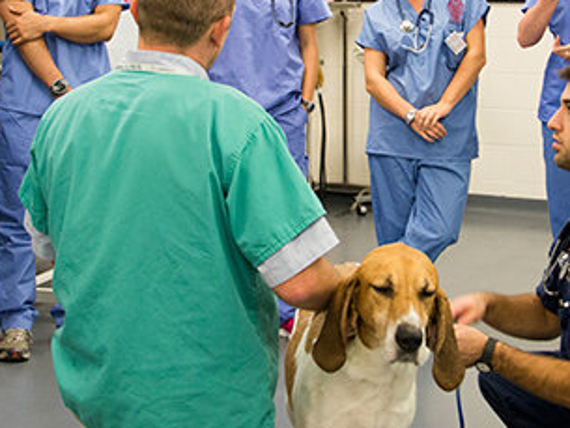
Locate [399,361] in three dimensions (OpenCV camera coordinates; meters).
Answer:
(0.19, 0.25, 2.14)

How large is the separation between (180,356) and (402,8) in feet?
7.72

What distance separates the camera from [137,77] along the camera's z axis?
200 centimetres

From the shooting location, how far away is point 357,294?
2.16 metres

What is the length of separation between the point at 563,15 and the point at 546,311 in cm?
184

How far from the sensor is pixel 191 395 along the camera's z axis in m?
1.99

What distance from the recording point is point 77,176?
2.00 m

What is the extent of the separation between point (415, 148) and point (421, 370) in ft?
2.38

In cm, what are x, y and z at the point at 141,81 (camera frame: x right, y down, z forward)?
(-22, -21, 199)

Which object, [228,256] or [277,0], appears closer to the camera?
[228,256]

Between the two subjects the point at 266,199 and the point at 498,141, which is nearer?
the point at 266,199

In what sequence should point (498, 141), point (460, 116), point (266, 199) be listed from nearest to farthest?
point (266, 199) < point (460, 116) < point (498, 141)

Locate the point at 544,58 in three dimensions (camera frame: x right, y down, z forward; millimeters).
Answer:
(1526, -911, 7333)

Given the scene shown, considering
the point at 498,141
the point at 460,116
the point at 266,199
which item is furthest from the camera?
the point at 498,141

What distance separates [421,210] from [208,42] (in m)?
2.01

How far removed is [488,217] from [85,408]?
555cm

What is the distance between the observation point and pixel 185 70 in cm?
202

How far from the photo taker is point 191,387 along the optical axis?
1.99 meters

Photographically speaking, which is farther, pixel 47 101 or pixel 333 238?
pixel 47 101

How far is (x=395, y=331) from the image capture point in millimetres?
2100

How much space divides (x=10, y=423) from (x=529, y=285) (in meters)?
2.58

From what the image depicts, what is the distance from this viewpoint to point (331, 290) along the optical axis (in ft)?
6.89

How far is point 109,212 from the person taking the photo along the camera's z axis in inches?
77.4
